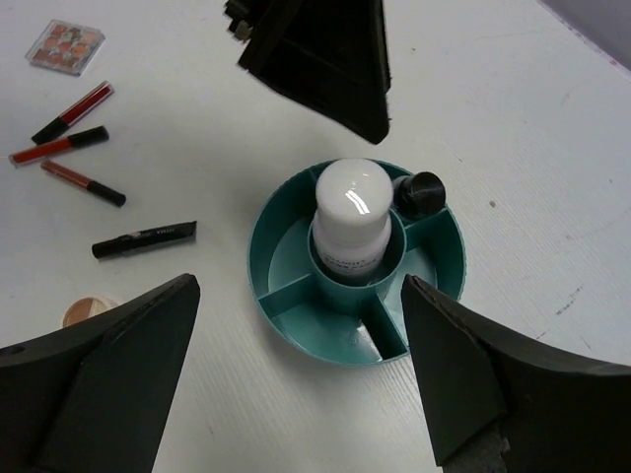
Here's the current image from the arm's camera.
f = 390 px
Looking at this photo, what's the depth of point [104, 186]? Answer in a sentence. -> The camera sees point [104, 186] at a depth of 15.4 inches.
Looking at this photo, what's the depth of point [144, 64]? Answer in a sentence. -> The camera sees point [144, 64] at a depth of 18.1 inches.
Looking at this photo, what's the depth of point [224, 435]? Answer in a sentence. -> The camera sees point [224, 435] at a depth of 12.3 inches.
